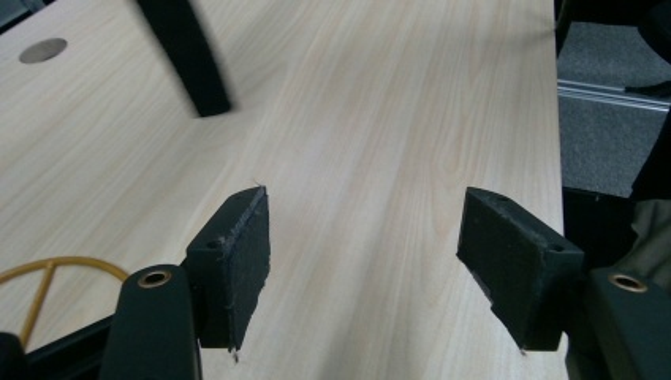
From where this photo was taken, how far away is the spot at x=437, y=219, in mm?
Around 218 mm.

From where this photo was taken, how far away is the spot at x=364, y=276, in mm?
Around 200 mm.

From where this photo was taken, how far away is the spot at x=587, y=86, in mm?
Around 1276 mm.

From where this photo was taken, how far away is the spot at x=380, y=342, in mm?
Around 178 mm.

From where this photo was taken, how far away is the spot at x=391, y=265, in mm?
Around 202 mm.

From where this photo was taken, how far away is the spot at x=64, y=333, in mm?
Around 193 mm.

